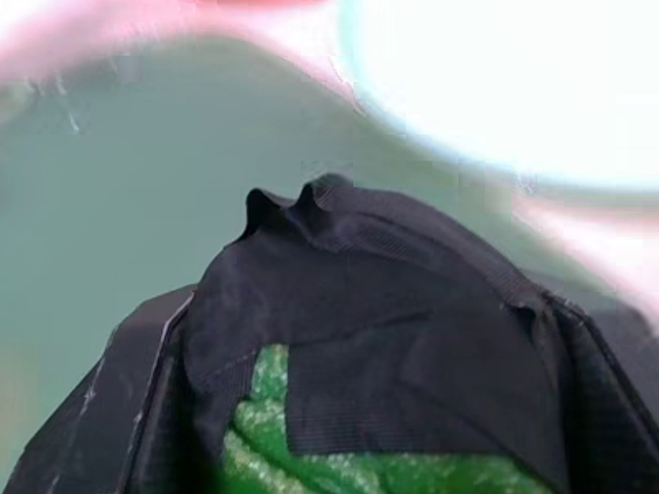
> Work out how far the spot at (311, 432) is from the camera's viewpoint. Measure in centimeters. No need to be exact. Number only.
6
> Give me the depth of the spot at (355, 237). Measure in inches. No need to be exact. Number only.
3
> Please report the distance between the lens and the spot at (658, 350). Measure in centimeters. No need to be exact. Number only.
7
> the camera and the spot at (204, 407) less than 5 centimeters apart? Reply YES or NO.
NO.
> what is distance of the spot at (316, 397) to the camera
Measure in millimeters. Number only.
63
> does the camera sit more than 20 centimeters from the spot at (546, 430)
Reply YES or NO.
NO.
